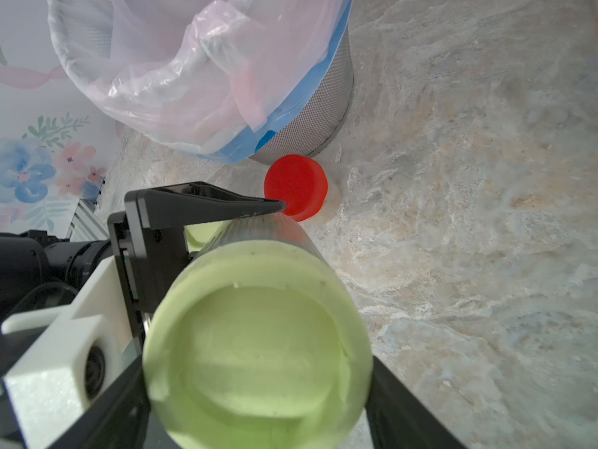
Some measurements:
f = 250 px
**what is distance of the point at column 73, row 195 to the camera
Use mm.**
580 mm

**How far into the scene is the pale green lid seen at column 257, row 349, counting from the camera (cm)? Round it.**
9 cm

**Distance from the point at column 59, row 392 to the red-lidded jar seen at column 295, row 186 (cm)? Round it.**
24 cm

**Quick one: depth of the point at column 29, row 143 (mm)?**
462 mm

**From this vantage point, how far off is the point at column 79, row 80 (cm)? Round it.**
18 cm

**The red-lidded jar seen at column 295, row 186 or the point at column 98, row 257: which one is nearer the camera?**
the point at column 98, row 257

